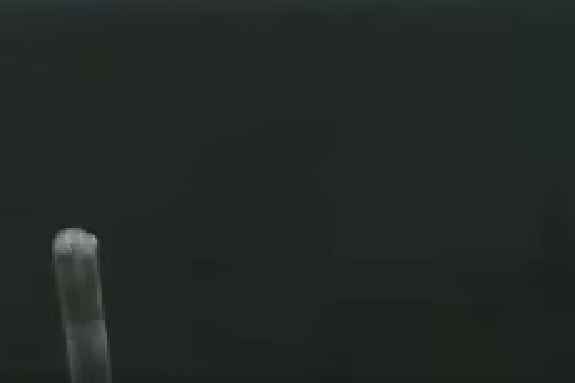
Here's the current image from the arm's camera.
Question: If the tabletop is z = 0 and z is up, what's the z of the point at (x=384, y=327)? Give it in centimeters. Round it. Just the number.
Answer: 0

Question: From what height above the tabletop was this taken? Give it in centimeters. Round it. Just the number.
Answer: 42

